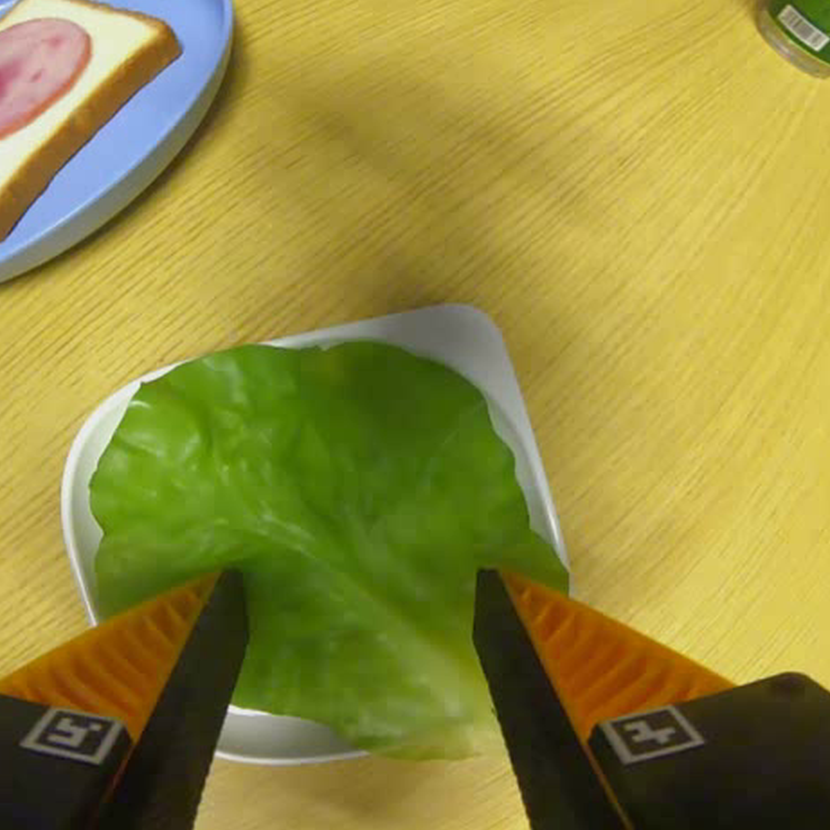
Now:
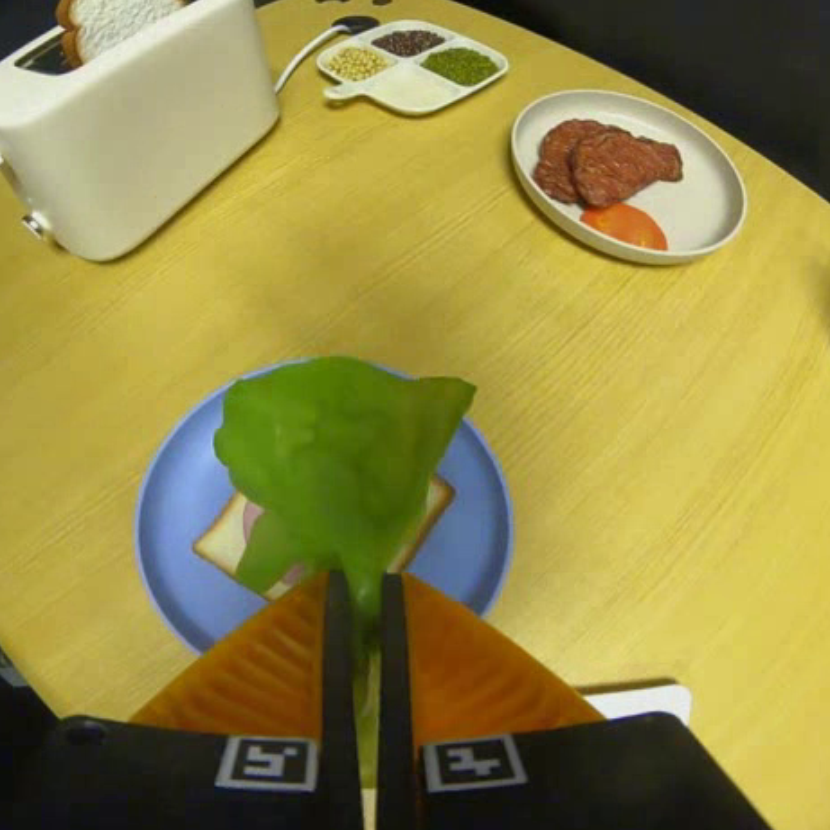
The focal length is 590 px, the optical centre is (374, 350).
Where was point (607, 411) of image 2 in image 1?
[415, 7]
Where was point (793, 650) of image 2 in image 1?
[751, 363]
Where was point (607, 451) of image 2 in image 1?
[408, 39]
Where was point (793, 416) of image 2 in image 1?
[699, 58]
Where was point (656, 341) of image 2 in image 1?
out of view
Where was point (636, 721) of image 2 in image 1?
on the gripper
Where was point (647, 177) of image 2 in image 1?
out of view
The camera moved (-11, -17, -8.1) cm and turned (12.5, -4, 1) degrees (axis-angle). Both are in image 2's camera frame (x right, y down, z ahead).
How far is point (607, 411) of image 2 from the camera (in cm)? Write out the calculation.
Match in image 1: (415, 7)
Lens distortion: too large to triangulate
Depth ≈ 34.2 cm
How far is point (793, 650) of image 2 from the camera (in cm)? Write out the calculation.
Match in image 1: (751, 363)
Lens distortion: too large to triangulate
Depth ≈ 24.6 cm
